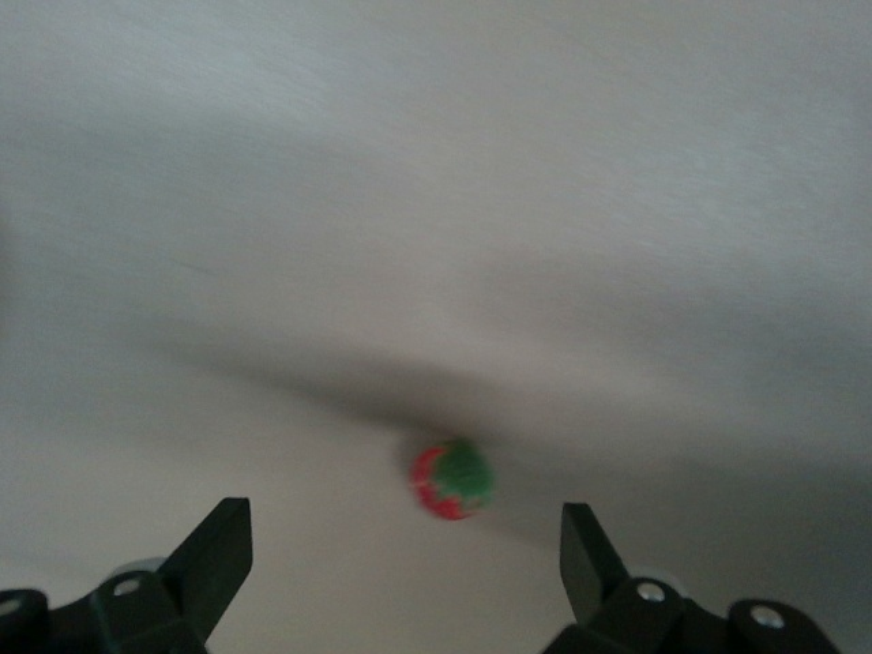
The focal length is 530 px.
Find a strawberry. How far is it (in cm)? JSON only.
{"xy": [454, 480], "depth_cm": 20.6}
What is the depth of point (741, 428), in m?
0.210
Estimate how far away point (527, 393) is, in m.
0.214
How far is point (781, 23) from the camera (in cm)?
17.2
